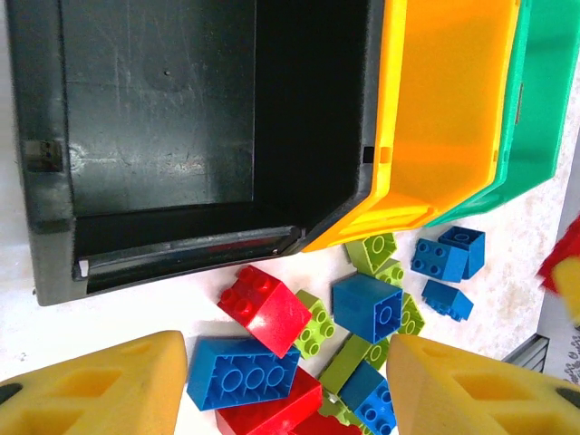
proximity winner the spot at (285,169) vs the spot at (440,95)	The spot at (285,169)
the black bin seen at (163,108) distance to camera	16.7 cm
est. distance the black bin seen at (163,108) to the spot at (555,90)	30.6 cm
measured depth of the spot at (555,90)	28.6 cm
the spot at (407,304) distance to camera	30.2 cm
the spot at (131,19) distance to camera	15.2 cm
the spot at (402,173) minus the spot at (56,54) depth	18.8 cm
